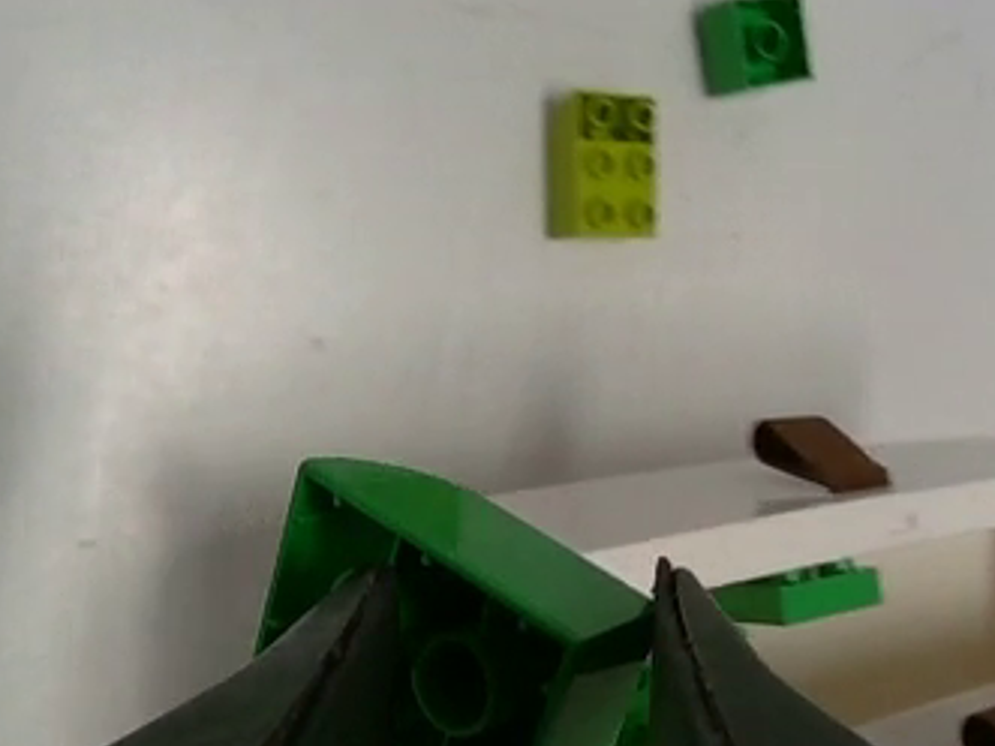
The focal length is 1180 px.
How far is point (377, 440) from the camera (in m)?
0.380
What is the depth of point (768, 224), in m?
0.450
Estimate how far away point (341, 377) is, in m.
0.371
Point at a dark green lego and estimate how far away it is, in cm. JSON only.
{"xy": [753, 43], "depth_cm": 41.5}
